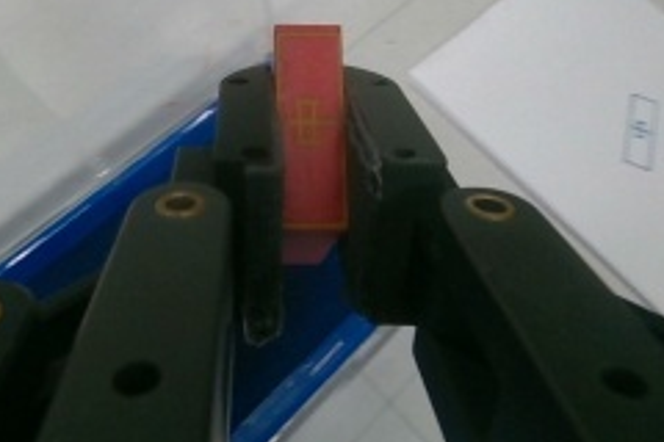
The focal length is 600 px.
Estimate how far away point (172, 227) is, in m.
0.075
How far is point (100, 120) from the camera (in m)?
0.198
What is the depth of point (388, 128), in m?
0.093
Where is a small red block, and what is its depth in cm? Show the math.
Position in the image: (311, 139)
Edge pixels: (307, 25), (314, 262)
Span in pixels = √((314 − 307)² + (262 − 25)²) = 237 px
True span ≈ 4.4 cm
Depth = focal length × true span ÷ span in pixels = 600 × 4.4 ÷ 237 = 11.1 cm
